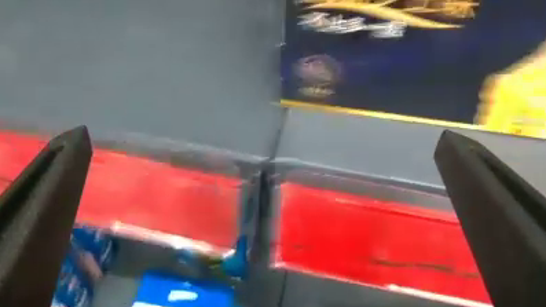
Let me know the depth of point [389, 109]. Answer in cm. 20.3 cm
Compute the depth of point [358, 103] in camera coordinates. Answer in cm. 20.4 cm
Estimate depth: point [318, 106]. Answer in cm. 20.8 cm
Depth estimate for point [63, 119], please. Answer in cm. 20.3 cm
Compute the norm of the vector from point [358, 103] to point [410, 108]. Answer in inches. 0.9 in
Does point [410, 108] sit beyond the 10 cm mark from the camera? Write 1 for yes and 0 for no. 1
